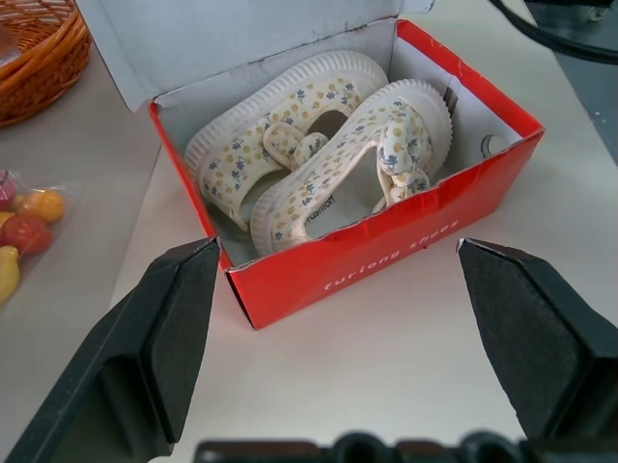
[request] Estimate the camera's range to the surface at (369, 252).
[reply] 21.8 cm from the camera.
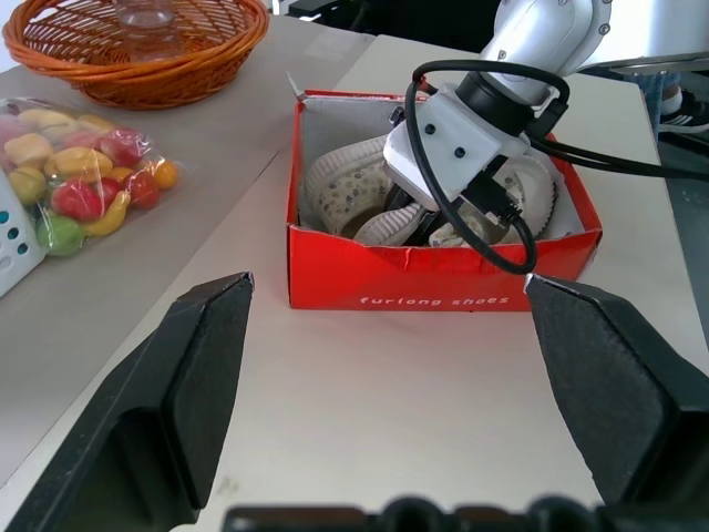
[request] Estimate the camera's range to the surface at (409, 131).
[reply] 22.3 cm from the camera.
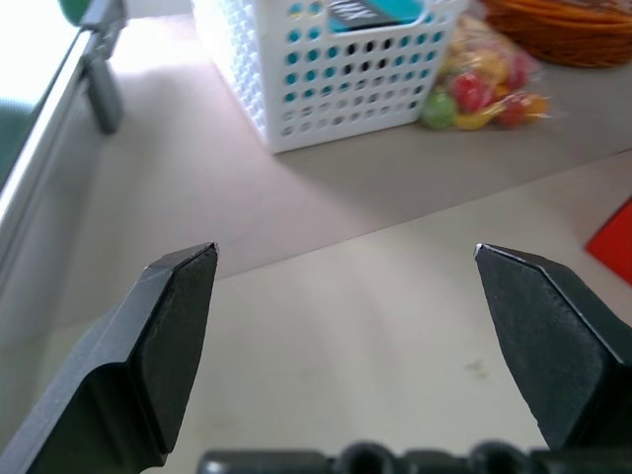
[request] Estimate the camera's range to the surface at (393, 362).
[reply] 21.4 cm from the camera.
